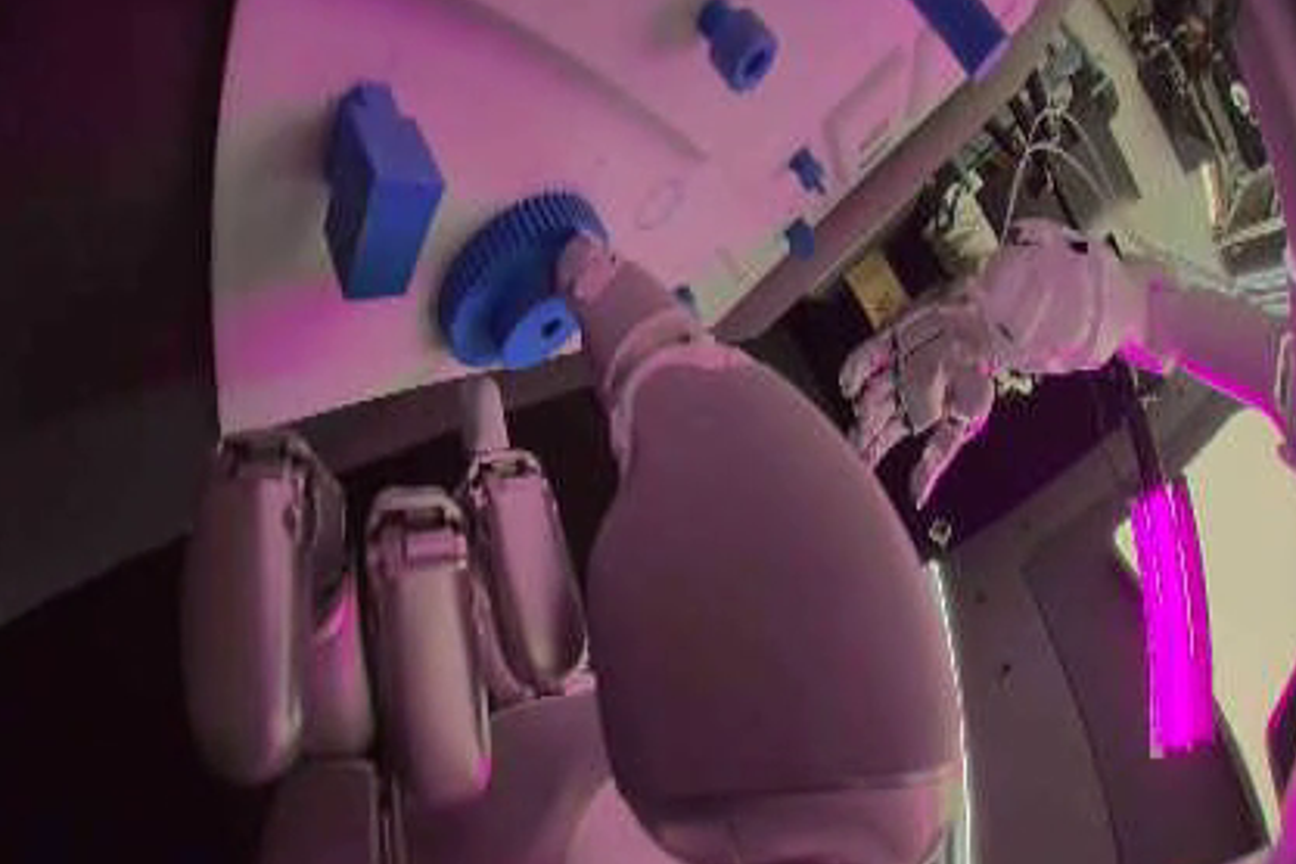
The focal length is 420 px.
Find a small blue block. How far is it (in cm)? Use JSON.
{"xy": [383, 175], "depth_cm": 5.2}
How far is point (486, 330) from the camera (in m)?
0.126
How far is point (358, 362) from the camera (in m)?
0.119
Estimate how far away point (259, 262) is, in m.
0.069
